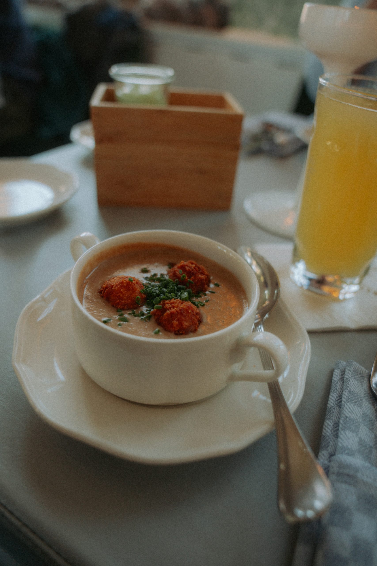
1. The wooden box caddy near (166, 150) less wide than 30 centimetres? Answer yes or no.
Yes
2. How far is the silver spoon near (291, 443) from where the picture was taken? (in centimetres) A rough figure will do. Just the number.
29
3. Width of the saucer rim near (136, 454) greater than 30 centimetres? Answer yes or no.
No
